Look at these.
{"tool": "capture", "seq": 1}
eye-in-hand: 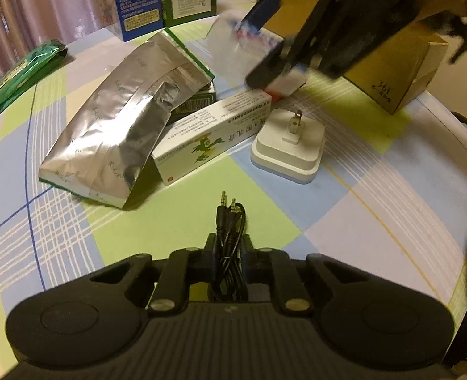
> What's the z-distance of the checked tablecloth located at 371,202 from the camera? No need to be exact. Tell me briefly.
About 7in from the camera.
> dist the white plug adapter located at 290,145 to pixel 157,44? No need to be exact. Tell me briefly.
Just about 6in.
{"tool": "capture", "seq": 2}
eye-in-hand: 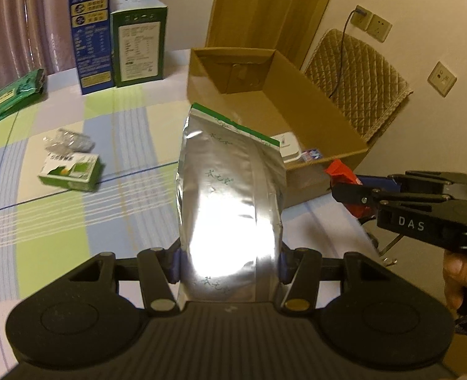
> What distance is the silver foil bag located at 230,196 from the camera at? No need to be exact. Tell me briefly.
Around 4in.
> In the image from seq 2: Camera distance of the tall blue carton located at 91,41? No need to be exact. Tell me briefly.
14in, roughly.
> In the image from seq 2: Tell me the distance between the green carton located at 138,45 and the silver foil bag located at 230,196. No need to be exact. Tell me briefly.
It comes to 20in.
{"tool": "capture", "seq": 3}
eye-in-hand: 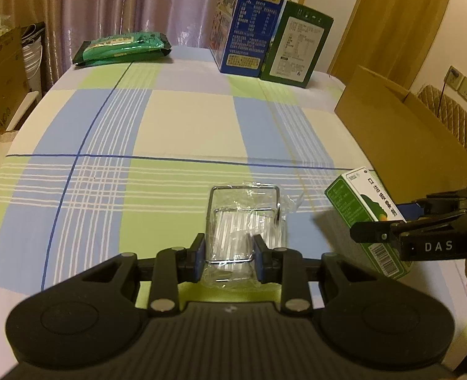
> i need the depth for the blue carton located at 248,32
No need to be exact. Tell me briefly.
Around 16in.
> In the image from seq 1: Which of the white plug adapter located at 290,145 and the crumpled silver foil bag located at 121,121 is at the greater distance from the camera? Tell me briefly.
It's the white plug adapter.
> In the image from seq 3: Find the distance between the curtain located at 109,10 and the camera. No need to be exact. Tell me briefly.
Maybe 32in.
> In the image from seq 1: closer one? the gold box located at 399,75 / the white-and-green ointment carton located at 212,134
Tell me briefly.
The closer one is the white-and-green ointment carton.
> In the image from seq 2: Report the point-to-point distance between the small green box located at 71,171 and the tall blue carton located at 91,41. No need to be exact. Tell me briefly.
Close to 12in.
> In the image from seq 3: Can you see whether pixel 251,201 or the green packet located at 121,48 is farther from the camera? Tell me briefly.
The farther one is the green packet located at 121,48.
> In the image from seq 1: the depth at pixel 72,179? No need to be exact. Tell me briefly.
Depth: 6in.
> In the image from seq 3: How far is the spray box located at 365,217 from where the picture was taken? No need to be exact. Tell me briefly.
7in or so.
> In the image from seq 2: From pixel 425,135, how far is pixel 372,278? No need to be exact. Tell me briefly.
~32in
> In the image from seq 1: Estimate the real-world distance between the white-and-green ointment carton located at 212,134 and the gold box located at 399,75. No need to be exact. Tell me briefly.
Approximately 10in.
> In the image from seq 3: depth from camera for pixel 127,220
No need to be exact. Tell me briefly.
It's roughly 8in from the lens.
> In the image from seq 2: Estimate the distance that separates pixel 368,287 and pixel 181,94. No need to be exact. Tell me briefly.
It comes to 22in.
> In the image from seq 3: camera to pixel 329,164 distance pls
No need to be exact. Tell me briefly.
Somewhere near 14in.
